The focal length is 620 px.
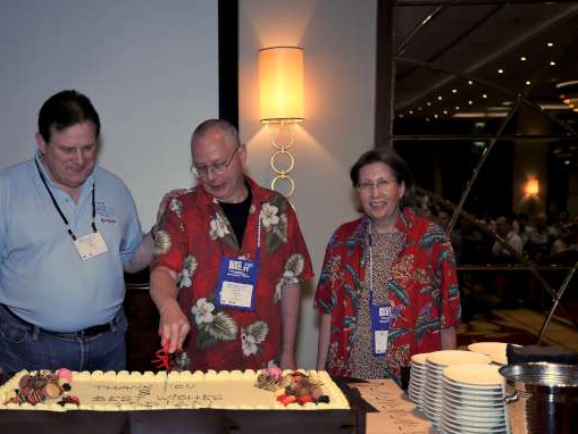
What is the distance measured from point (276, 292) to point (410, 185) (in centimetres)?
64

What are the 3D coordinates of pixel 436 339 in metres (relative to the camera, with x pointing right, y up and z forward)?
(0.53, -0.43, 2.22)

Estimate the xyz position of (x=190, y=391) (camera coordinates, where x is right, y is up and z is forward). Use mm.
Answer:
(-262, -462, 1654)

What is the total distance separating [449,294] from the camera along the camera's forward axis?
2.22m

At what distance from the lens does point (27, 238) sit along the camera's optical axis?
215 centimetres

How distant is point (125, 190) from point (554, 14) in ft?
9.65

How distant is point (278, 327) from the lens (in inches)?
90.0

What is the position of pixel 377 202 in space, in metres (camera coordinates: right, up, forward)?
(0.32, 0.05, 2.27)

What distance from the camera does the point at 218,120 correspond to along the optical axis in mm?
2147

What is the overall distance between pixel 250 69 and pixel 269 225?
1.67 metres

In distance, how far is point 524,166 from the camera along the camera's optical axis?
406 cm

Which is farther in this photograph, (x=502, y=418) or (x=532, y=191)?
(x=532, y=191)

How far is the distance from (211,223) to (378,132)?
181 centimetres

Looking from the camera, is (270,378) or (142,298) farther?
(142,298)

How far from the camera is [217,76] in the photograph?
3661mm

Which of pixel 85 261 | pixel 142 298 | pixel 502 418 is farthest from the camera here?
pixel 142 298

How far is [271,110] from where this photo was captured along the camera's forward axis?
3503mm

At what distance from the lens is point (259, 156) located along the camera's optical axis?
3.72m

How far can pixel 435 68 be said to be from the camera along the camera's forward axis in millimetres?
3841

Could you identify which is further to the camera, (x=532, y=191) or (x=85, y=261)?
(x=532, y=191)

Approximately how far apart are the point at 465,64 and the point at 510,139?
1.85 feet

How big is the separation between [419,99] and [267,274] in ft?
6.76

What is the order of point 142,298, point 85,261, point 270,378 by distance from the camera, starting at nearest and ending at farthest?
point 270,378 → point 85,261 → point 142,298
